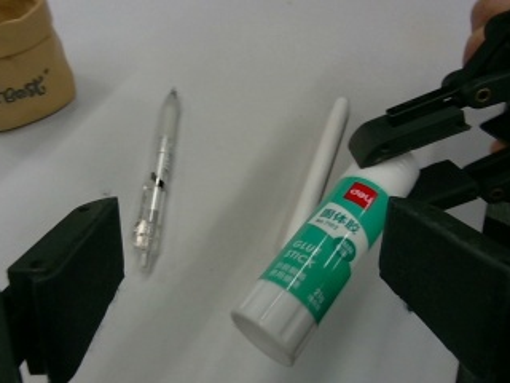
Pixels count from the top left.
**Question:** If the arm swaps the places of the tan paper-bag cup at 2,67 and the pen at 149,224, which way does the pen at 149,224 travel in the image, right or left?
**Answer:** Left

**Question:** A tight bounding box around the glue stick at 300,283 must grow to also include the tan paper-bag cup at 2,67. Which side edge has to be pushed outward, the left or right one?
**Answer:** Left

**Question:** If this photo were rotated a full 360 degrees, would the pen at 149,224 end up to the left or right of the glue stick at 300,283?
**Answer:** Left

**Question:** In a re-render with exponential distance fog, which would show weaker contrast, the pen at 149,224 or the glue stick at 300,283?
**Answer:** The pen

